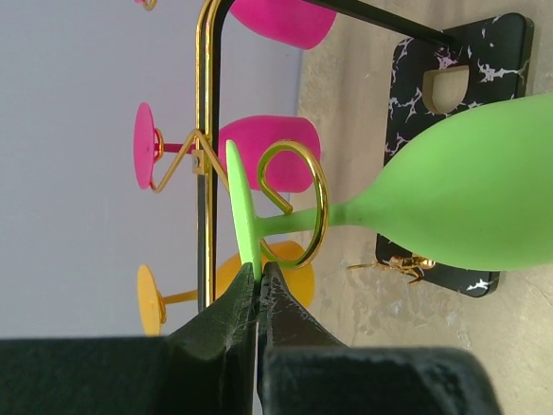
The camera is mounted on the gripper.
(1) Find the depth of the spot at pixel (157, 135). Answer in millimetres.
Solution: About 301 millimetres
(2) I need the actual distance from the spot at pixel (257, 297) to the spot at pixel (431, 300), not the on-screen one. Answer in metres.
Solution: About 0.366 metres
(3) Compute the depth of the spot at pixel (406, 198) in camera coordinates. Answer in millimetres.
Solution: About 154 millimetres
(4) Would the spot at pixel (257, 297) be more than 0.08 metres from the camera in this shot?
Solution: Yes
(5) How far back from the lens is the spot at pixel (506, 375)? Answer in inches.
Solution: About 13.8 inches
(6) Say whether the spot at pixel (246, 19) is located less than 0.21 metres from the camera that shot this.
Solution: No
